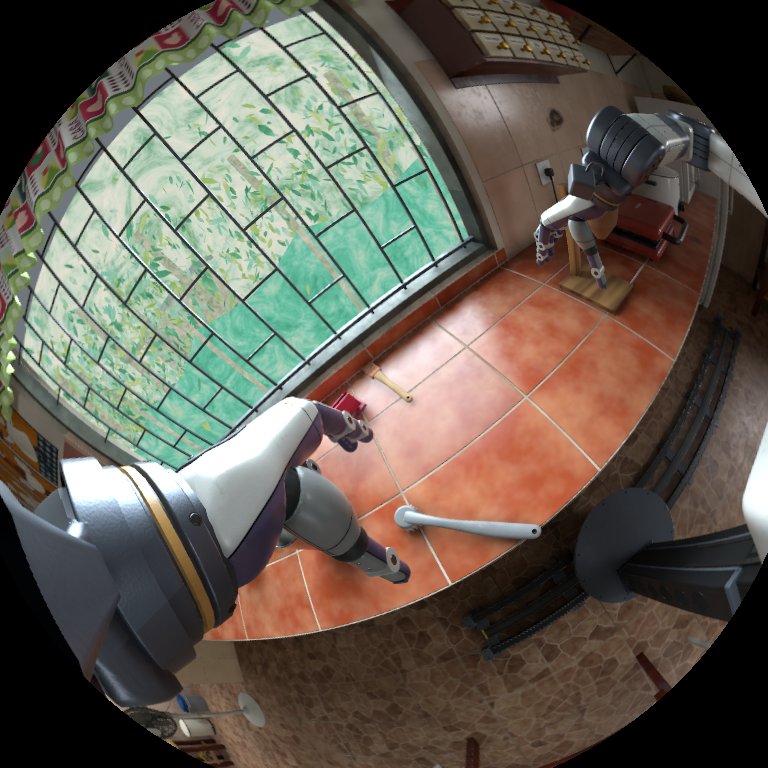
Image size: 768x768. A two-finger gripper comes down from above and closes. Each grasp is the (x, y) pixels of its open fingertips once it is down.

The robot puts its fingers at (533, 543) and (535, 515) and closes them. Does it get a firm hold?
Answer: No

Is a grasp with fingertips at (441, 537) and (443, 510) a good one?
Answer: Yes

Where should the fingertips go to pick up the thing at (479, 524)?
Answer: [[465, 539], [468, 515]]

